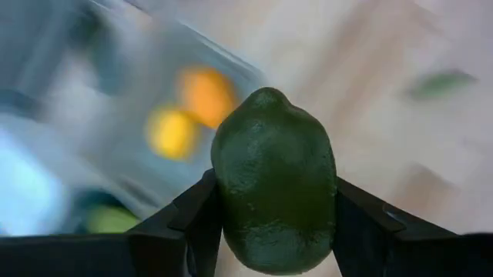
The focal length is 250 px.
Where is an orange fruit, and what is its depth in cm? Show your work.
Location: (208, 94)
Endpoints: (191, 112), (222, 74)
Span in the image = √((222 − 191)² + (112 − 74)²) = 49 px
Actual span ≈ 5.7 cm
Depth = focal length × actual span ÷ span in the image = 250 × 5.7 ÷ 49 = 29.1 cm
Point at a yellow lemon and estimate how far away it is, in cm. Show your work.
Location: (171, 132)
Endpoints: (164, 157), (180, 110)
Span in the image = √((180 − 164)² + (157 − 110)²) = 50 px
Actual span ≈ 6.0 cm
Depth = focal length × actual span ÷ span in the image = 250 × 6.0 ÷ 50 = 30.0 cm
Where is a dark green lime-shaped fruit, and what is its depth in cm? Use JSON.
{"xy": [274, 191], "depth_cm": 8.2}
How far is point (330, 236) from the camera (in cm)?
8.7
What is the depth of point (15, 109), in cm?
37.2
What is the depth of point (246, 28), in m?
0.326
